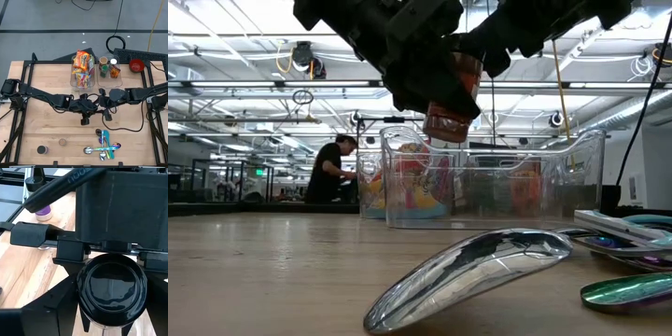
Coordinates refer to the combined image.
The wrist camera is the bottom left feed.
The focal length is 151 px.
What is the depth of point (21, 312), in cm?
3.6
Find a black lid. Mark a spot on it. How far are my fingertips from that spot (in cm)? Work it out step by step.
Where the fingertips would meet: pixel (109, 278), depth: about 10.9 cm
Black lid: pixel (111, 286), depth: about 8.7 cm
Forward = object depth - fingertip depth = 8.7 - 10.9 = -2.2 cm
Right of the fingertips: about -0.1 cm
Down from the fingertips: about 0.1 cm
Total distance = sqrt(forward^2 + right^2 + down^2) = sqrt((-2.2)^2 + (-0.1)^2 + 0.1^2) = 2.2 cm
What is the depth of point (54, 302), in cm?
6.3
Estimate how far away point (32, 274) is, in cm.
32.7
